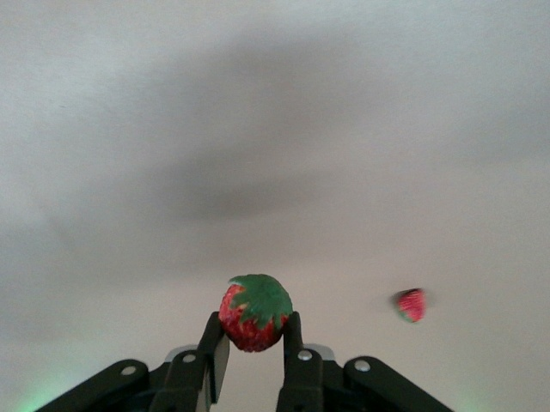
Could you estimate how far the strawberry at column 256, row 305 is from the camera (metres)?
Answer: 0.140m.
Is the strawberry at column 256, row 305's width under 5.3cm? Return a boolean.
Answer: True
